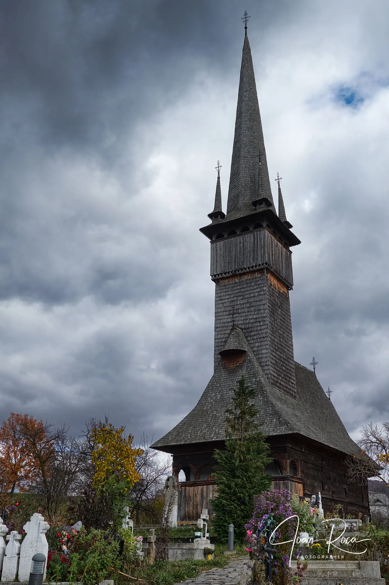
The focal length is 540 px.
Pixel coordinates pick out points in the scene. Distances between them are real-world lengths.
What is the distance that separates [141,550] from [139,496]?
1605 centimetres

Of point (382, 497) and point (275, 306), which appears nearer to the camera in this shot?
point (275, 306)

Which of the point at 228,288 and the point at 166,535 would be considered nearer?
the point at 166,535

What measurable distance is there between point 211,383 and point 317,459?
623cm

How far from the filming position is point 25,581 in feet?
26.9

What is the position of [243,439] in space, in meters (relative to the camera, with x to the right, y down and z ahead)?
(1.69, 5.04, 18.41)

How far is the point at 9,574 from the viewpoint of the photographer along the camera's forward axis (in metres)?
8.30

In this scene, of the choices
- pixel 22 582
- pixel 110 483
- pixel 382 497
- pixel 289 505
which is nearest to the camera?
pixel 22 582

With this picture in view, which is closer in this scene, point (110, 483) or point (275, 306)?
point (110, 483)

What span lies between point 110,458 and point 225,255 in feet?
43.7

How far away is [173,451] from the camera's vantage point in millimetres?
25125

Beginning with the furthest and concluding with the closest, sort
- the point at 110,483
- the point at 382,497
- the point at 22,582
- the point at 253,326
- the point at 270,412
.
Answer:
the point at 382,497 > the point at 253,326 > the point at 270,412 > the point at 110,483 > the point at 22,582

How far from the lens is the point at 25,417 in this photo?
42.5 meters

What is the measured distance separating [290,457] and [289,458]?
108 millimetres

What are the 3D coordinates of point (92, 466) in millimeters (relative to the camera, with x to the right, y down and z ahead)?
(-4848, 8262, 25594)

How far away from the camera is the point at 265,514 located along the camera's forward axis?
9.47m

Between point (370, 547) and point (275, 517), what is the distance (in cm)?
219

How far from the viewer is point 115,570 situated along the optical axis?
31.2ft

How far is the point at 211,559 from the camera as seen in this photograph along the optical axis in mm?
12734

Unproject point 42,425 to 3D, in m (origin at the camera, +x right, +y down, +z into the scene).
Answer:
(-10.73, 9.35, 38.00)

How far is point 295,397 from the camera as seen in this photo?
28.9 m

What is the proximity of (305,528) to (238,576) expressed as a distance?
1.67 m

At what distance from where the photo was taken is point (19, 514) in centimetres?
1642
